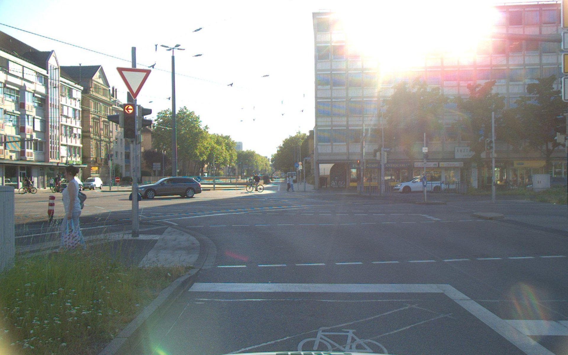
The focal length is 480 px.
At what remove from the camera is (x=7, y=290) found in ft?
15.5

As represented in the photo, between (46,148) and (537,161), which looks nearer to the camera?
(537,161)

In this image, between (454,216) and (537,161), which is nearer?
(454,216)

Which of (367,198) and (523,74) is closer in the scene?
(367,198)

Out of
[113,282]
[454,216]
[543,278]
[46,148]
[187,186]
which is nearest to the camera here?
[113,282]

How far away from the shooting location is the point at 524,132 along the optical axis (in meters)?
47.8

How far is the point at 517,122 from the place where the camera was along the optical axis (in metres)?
46.7

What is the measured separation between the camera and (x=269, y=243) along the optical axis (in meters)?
11.0

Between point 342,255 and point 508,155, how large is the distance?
1996 inches

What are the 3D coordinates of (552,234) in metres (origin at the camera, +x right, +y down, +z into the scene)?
(6.84, 1.48, 12.38)

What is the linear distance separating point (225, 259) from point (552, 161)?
2144 inches

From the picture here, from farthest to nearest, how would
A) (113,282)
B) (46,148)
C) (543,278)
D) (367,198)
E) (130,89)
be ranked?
(46,148) → (367,198) → (130,89) → (543,278) → (113,282)

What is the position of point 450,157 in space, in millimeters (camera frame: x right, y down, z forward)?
(18395, -1866, 54398)

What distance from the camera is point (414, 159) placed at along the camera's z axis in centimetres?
5282

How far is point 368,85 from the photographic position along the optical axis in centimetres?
5503

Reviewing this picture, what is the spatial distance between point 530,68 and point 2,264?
5835cm

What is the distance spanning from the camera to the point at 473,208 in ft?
69.4

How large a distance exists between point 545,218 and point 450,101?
3450cm

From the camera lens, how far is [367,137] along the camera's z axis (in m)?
55.1

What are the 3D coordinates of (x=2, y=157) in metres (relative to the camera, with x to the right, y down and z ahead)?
(-34.72, -1.99, 58.00)

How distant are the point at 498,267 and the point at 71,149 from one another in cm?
8009

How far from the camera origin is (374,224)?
595 inches

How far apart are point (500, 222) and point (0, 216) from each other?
46.5 feet
